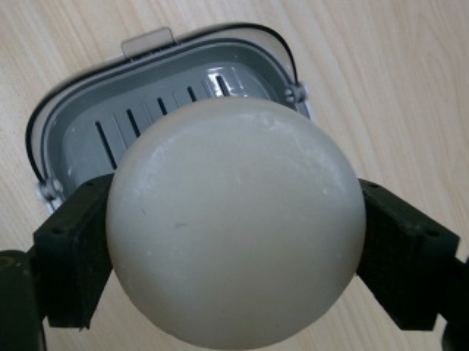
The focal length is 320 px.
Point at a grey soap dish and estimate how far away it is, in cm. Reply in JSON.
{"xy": [229, 60], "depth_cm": 15.9}
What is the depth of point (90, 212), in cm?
7.3
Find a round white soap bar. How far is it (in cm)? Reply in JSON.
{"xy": [236, 223], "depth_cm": 6.6}
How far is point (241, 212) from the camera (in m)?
0.066
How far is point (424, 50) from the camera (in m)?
0.214
